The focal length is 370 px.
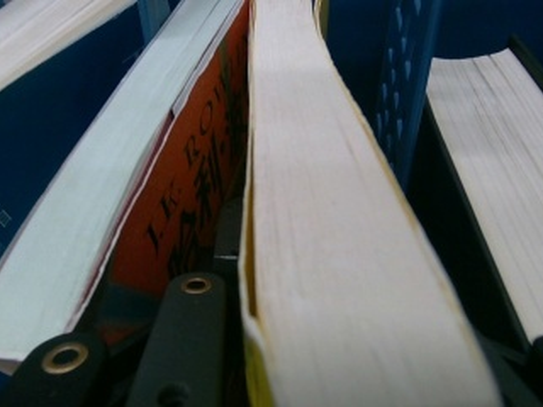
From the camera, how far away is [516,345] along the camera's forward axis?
0.267ft

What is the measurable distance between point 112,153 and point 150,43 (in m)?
0.051

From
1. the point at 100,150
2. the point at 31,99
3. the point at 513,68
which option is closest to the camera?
the point at 100,150

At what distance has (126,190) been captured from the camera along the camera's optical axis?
0.071 meters

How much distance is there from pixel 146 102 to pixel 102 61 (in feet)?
0.197

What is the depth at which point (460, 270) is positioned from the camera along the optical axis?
0.106 metres

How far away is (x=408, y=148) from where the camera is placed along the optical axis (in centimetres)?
11.6

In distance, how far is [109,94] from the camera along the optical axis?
5.64 inches

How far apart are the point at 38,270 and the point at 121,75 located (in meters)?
0.111

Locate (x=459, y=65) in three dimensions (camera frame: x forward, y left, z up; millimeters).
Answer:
(153, -76, 56)

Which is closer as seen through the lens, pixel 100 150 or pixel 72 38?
pixel 100 150

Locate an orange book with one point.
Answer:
(187, 195)

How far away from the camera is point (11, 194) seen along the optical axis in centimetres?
11.1

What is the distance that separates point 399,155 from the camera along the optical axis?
4.99 inches

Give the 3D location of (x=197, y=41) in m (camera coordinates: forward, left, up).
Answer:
(0.111, 0.023, 0.049)

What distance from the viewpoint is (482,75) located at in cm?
14.6

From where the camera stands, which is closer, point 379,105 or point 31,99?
point 31,99

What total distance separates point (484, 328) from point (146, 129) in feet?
0.312
